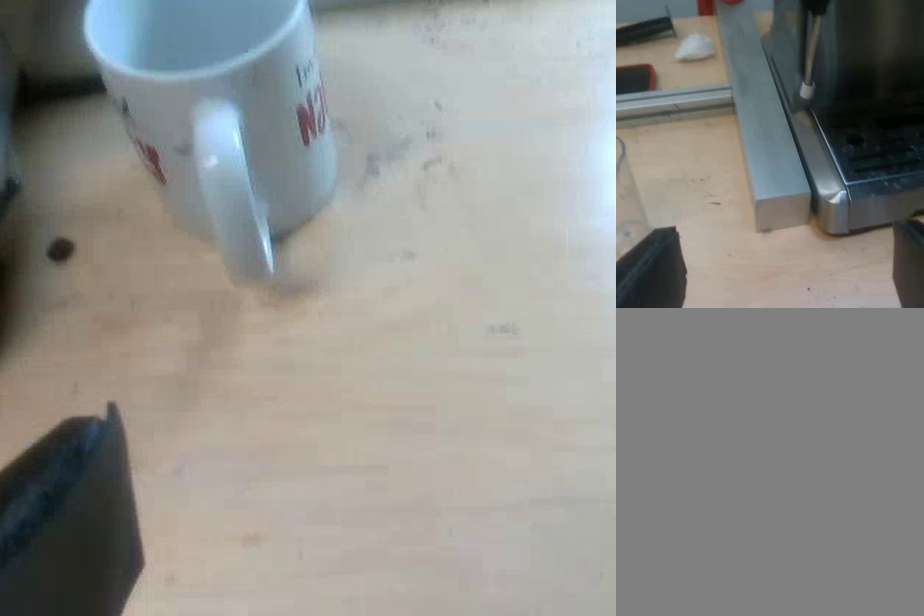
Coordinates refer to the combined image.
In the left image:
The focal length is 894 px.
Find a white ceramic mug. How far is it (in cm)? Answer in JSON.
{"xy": [213, 89], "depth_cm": 30.7}
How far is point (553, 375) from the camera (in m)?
0.327
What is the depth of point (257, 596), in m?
0.290
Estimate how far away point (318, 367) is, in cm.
33.9
